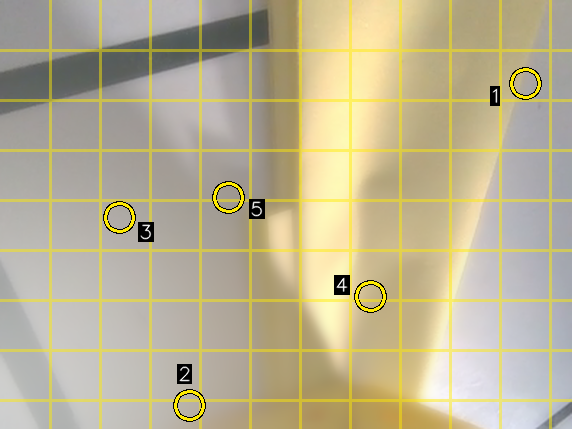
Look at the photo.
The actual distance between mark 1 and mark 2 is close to 7.4 centimeters.
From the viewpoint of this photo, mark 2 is 8.1 centimeters away.
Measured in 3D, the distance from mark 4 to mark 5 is 2.9 centimeters.
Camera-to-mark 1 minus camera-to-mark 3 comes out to 2.5 centimeters.
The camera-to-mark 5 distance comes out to 7.4 centimeters.
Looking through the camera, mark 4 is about 8.8 centimeters away.
